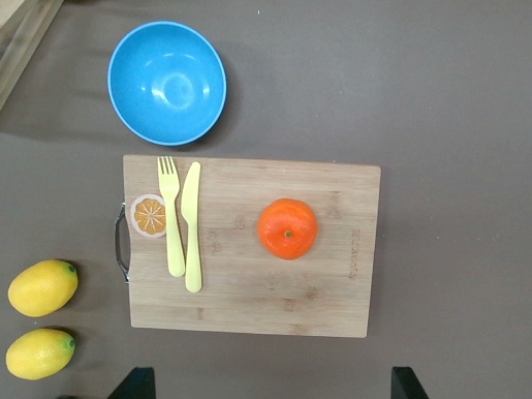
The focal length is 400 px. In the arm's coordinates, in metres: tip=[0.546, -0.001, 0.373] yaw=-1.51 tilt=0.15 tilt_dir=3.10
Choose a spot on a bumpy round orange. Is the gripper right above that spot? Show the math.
Bumpy round orange: pixel (288, 227)
Going straight down, the gripper lands at: (294, 215)
Gap right in the picture ≈ -0.007 m
Gap up in the picture ≈ -0.015 m
Picture right, in the arm's axes = (cos(yaw), sin(yaw)) = (cos(-1.51), sin(-1.51)) = (0.061, -0.998)
Picture up, in the arm's axes = (-sin(yaw), cos(yaw)) = (0.998, 0.061)
Move = gap right × picture right + gap up × picture up = -0.007 × (0.061, -0.998) + (-0.015) × (0.998, 0.061) = (-0.015, 0.006) m
Target = tip + move = (0.546, -0.001) + (-0.015, 0.006) = (0.531, 0.005) m
Distance to move = √((-0.015)² + 0.006²) = 0.016 m
Lined up (within 0.02 m)? 0.016 < 0.02, so yes
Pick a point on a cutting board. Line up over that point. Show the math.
Cutting board: pixel (256, 293)
Going straight down, the gripper lands at: (294, 215)
Gap right in the picture ≈ -0.056 m
Gap up in the picture ≈ -0.120 m
Picture right, in the arm's axes = (cos(yaw), sin(yaw)) = (cos(-1.51), sin(-1.51)) = (0.061, -0.998)
Picture up, in the arm's axes = (-sin(yaw), cos(yaw)) = (0.998, 0.061)
Move = gap right × picture right + gap up × picture up = -0.056 × (0.061, -0.998) + (-0.120) × (0.998, 0.061) = (-0.123, 0.049) m
Target = tip + move = (0.546, -0.001) + (-0.123, 0.049) = (0.423, 0.048) m
Distance to move = √((-0.123)² + 0.049²) = 0.132 m
Already lined up (within 0.02 m)? 0.132 ≥ 0.02, so no
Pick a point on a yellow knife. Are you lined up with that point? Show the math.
Yellow knife: pixel (191, 183)
Going straight down, the gripper lands at: (294, 215)
Gap right in the picture ≈ -0.133 m
Gap up in the picture ≈ 0.032 m
Picture right, in the arm's axes = (cos(yaw), sin(yaw)) = (cos(-1.51), sin(-1.51)) = (0.061, -0.998)
Picture up, in the arm's axes = (-sin(yaw), cos(yaw)) = (0.998, 0.061)
Move = gap right × picture right + gap up × picture up = -0.133 × (0.061, -0.998) + 0.032 × (0.998, 0.061) = (0.024, 0.135) m
Target = tip + move = (0.546, -0.001) + (0.024, 0.135) = (0.570, 0.134) m
Distance to move = √(0.024² + 0.135²) = 0.137 m
Lined up (within 0.02 m)? 0.137 ≥ 0.02, so no
